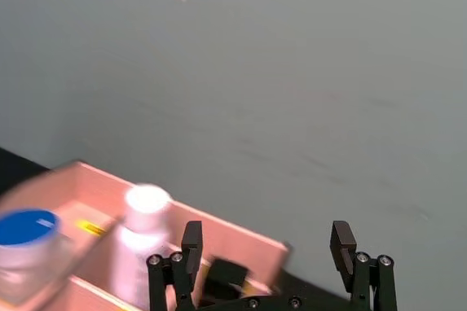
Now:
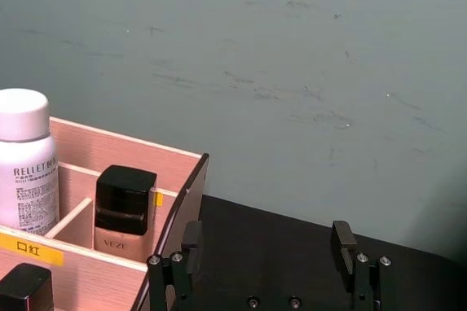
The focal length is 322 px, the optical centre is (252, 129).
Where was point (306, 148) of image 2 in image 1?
[380, 235]
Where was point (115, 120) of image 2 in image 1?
[199, 186]
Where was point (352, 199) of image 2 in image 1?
[427, 294]
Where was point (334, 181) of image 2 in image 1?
[408, 273]
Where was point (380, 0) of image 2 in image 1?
[465, 102]
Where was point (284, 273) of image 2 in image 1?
out of view
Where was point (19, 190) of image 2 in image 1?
[138, 272]
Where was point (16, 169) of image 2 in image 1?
[139, 256]
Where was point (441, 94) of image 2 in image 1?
out of view
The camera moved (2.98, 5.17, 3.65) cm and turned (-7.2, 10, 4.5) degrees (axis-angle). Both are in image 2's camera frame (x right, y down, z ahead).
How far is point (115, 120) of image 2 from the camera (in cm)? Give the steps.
In image 1: (199, 186)
Lens distortion: small
Corrected for the turn = (199, 186) rotated by (7.2, -10, -4.5) degrees = (144, 153)
Shift in y = 153 - 120 = 33 px
Pixels from centre = 153 - 129 = 24 px
Depth = (focal length * move down - pixels from centre * move ahead) / shift = (322 * 5.17 - 24 * 3.65) / 33 = (1664.74 - 87.6) / 33 = 1577.14 / 33 = 47.8 cm
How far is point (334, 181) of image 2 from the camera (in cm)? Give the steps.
In image 1: (408, 273)
Lens distortion: small
Corrected for the turn = (408, 273) rotated by (7.2, -10, -4.5) degrees = (346, 210)
Shift in y = 210 - 181 = 29 px
Pixels from centre = 210 - 129 = 81 px
Depth = (focal length * move down - pixels from centre * move ahead) / shift = (322 * 5.17 - 81 * 3.65) / 29 = (1664.74 - 295.65) / 29 = 1369.09 / 29 = 47.2 cm
